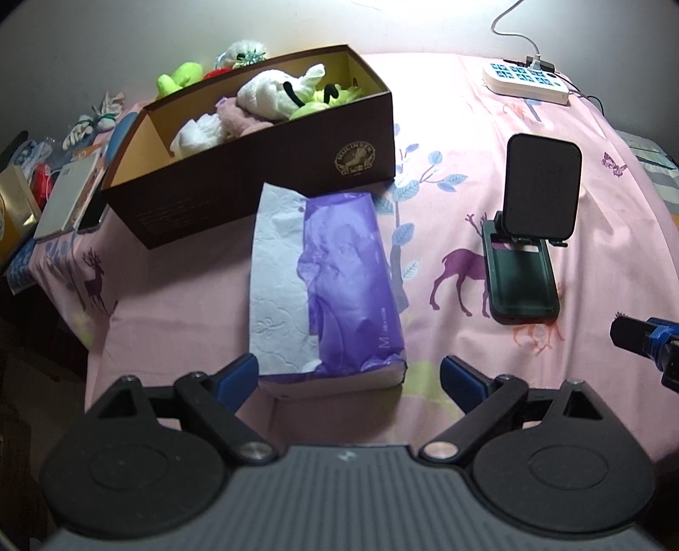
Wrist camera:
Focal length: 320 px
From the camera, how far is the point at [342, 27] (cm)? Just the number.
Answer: 52
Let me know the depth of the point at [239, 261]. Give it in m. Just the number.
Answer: 0.32
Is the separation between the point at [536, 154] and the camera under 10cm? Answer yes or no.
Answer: no
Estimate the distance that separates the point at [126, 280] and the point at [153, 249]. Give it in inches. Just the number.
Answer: 2
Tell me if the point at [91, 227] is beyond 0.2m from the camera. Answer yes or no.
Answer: yes
